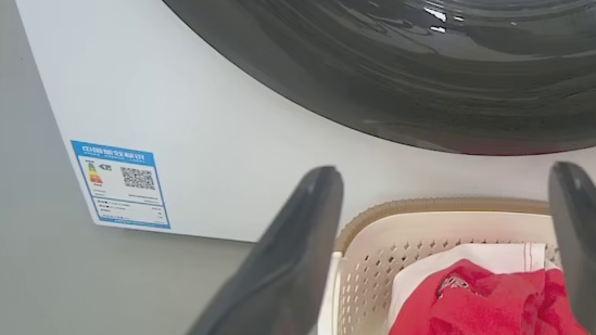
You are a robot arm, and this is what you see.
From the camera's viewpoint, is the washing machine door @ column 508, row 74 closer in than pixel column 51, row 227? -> yes
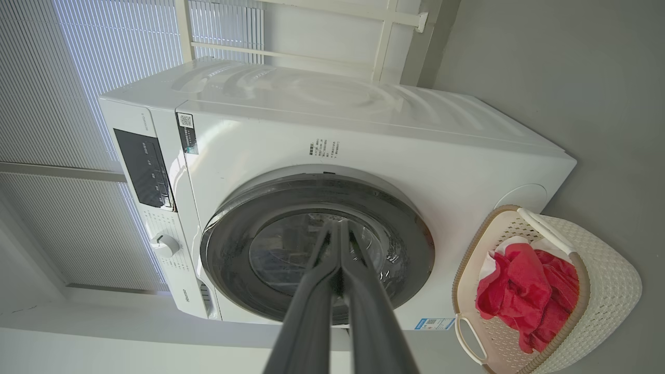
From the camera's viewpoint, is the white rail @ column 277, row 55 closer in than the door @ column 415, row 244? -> no
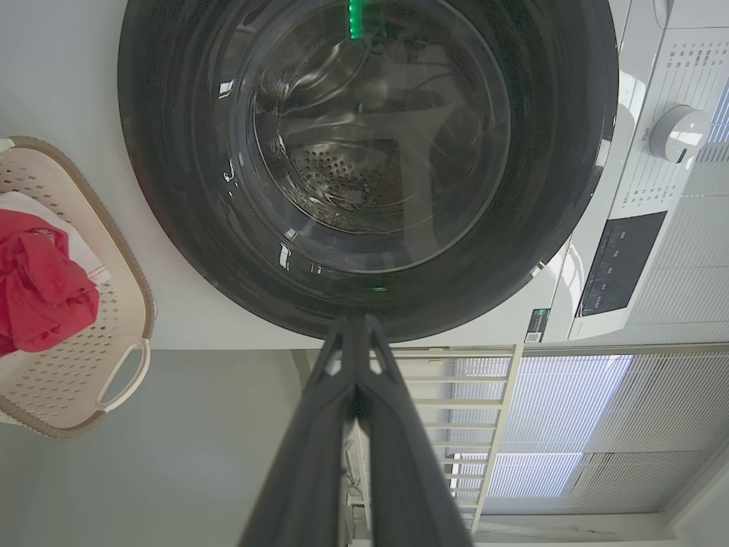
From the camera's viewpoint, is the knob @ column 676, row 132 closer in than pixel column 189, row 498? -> yes
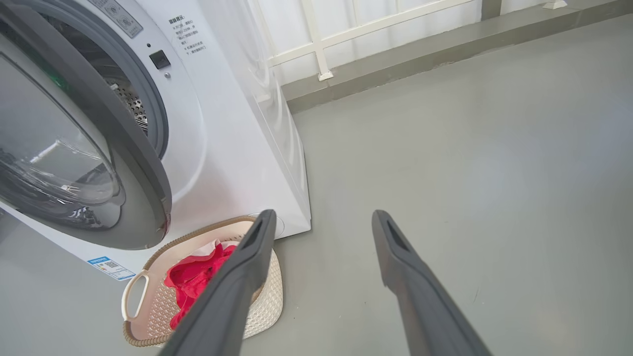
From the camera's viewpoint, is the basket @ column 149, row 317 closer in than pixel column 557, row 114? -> yes
